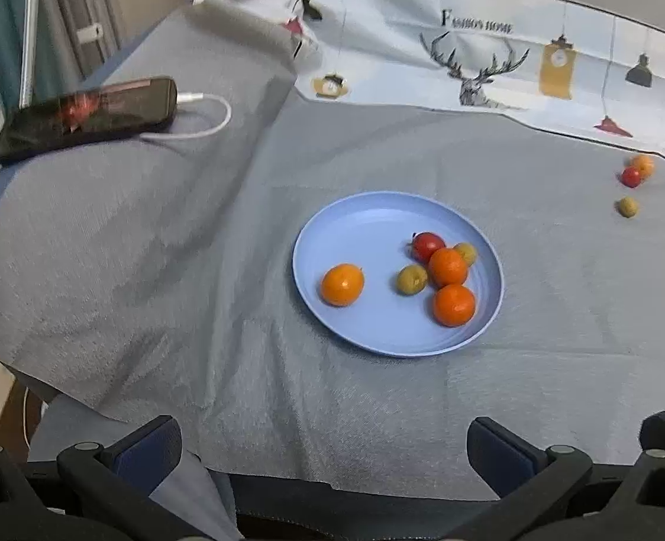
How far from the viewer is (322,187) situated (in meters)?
0.49

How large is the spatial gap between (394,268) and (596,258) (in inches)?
9.50

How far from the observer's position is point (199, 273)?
14.41 inches

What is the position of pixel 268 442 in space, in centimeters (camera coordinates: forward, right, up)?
(31.0, -4.8, -12.8)

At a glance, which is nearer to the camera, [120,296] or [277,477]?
[120,296]

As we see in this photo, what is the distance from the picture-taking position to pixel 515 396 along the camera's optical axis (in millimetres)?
331

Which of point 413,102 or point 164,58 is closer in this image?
point 164,58

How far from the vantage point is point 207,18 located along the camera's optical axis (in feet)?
1.34

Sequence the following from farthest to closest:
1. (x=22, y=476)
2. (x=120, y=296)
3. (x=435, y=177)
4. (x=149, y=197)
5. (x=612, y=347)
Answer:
(x=435, y=177)
(x=612, y=347)
(x=149, y=197)
(x=120, y=296)
(x=22, y=476)

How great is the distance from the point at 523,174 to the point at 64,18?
2.833ft

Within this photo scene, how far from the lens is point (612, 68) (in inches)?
23.16

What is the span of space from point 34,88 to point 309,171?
57.9cm

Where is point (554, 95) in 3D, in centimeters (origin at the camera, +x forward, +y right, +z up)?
(64.6, 37.7, 30.8)

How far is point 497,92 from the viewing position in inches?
25.51

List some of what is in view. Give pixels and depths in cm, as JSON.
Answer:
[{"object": "black phone", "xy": [89, 117], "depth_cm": 29.7}, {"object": "light blue plate", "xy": [340, 327], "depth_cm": 36.5}, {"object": "printed deer-pattern cloth", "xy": [488, 61], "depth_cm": 64.2}]

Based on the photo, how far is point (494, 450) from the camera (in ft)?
0.37

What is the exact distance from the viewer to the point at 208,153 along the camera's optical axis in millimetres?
358

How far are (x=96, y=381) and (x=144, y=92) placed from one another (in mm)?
234
